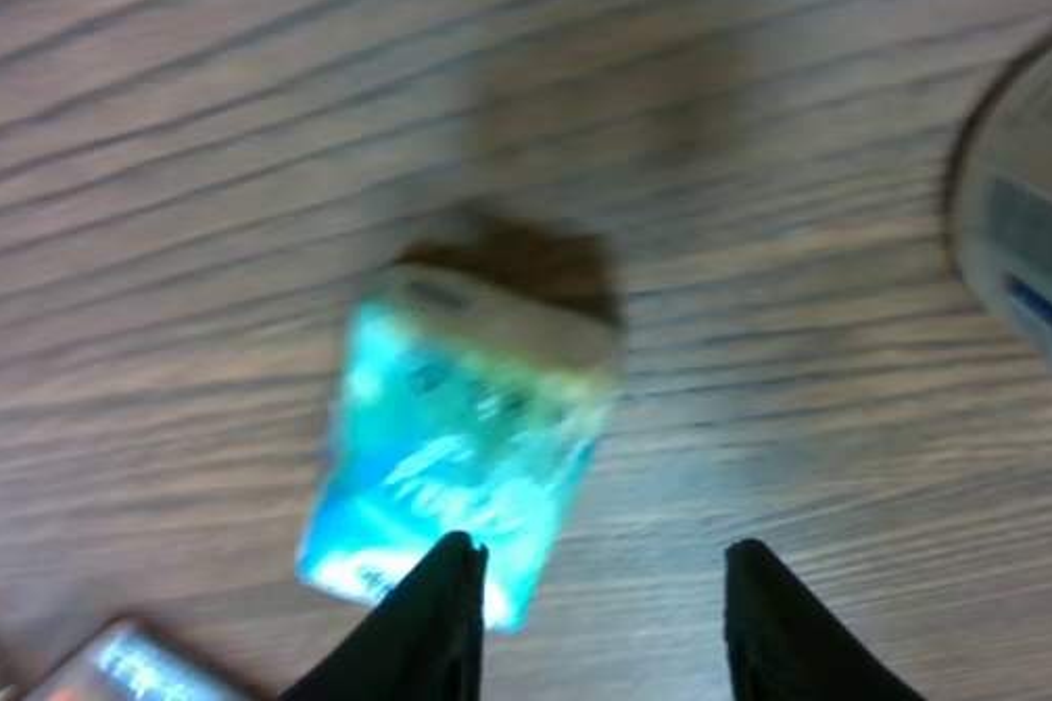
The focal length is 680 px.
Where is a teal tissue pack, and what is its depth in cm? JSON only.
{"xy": [483, 368], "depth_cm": 12.8}
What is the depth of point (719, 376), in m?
0.158
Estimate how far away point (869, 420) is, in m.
0.164
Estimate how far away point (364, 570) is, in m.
0.138
